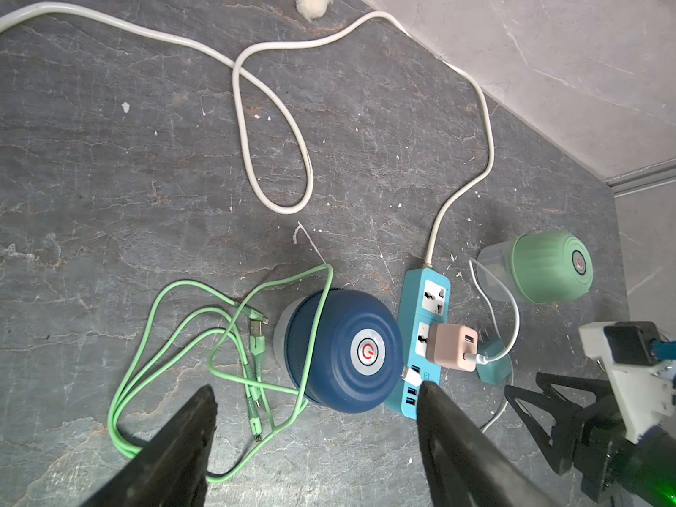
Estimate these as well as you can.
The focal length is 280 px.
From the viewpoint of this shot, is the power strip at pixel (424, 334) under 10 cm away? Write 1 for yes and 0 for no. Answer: 0
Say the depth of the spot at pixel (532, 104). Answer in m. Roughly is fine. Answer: 0.60 m
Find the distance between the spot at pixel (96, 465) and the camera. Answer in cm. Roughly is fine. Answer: 21 cm
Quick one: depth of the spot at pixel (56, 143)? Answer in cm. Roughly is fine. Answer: 23 cm
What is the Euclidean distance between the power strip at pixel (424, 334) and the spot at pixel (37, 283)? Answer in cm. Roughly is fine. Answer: 37 cm
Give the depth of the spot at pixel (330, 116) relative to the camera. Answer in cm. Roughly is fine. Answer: 37 cm
